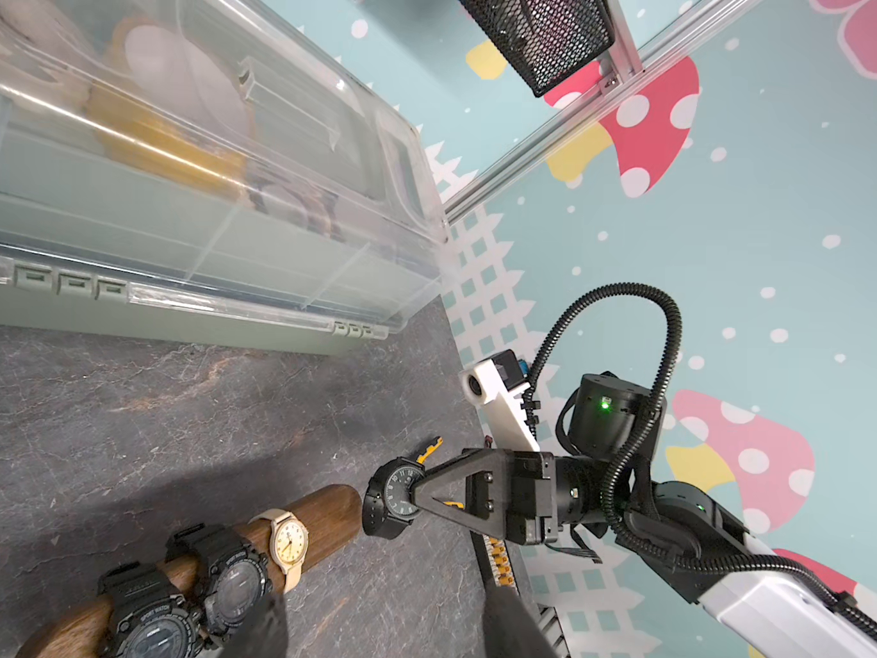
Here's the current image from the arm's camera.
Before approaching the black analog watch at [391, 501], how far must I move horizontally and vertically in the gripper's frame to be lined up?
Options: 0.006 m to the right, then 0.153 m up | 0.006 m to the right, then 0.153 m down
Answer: 0.006 m to the right, then 0.153 m down
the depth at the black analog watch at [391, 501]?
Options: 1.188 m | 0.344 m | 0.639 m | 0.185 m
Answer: 0.344 m
